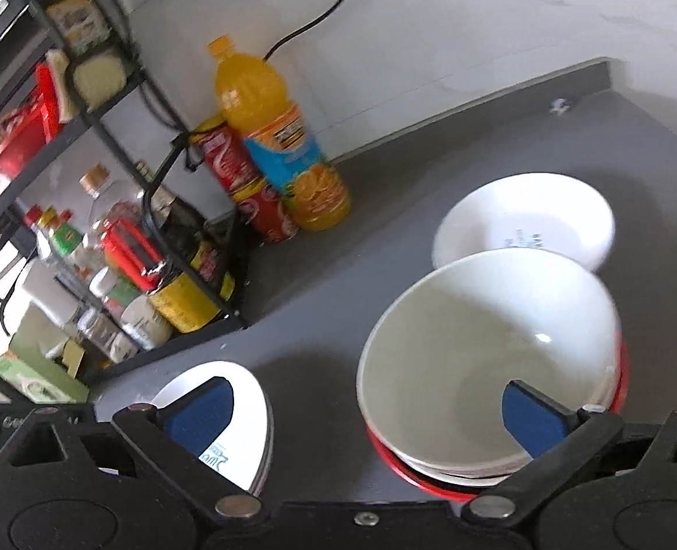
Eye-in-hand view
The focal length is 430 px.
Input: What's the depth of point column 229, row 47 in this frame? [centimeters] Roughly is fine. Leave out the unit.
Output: 42
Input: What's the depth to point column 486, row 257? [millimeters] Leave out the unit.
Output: 266
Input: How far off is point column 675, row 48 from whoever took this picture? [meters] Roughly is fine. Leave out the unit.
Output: 0.44
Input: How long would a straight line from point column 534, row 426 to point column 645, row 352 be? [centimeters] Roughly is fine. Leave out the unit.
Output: 23
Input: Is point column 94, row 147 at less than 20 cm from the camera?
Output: No
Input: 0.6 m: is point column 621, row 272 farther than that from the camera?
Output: No
